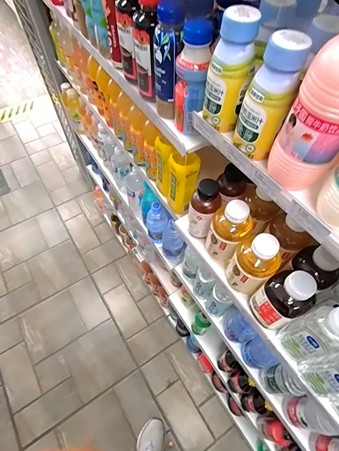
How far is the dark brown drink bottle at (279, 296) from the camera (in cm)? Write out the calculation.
Opposite edges: (253, 314), (315, 279)
Actual span: about 11.6 cm
Apparent span = sqrt((315 - 253)^2 + (314 - 279)^2) = 71 px
Focal length: about 260 px
Depth = focal length * actual span / apparent span = 260 * 11.6 / 71 = 42.5 cm
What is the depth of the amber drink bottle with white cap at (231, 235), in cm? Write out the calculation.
Opposite edges: (246, 203), (208, 254)
Actual span: about 12.1 cm
Apparent span = sqrt((246 - 208)^2 + (254 - 203)^2) = 64 px
Depth = focal length * actual span / apparent span = 260 * 12.1 / 64 = 49.2 cm
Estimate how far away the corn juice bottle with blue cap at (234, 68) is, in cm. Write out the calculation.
Opposite edges: (249, 6), (215, 129)
Actual span: about 15.6 cm
Apparent span = sqrt((249 - 215)^2 + (129 - 6)^2) = 128 px
Depth = focal length * actual span / apparent span = 260 * 15.6 / 128 = 31.7 cm
